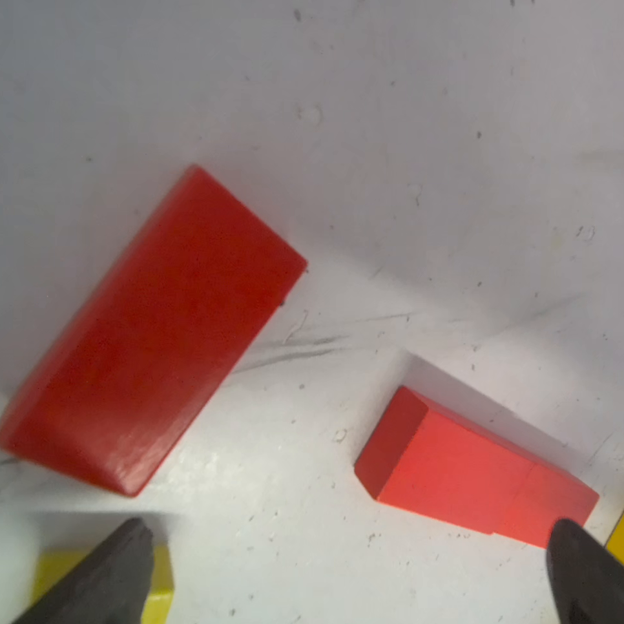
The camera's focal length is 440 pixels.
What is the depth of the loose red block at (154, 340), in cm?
8.2
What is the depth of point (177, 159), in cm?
9.1
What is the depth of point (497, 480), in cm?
14.8
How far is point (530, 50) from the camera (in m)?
0.124
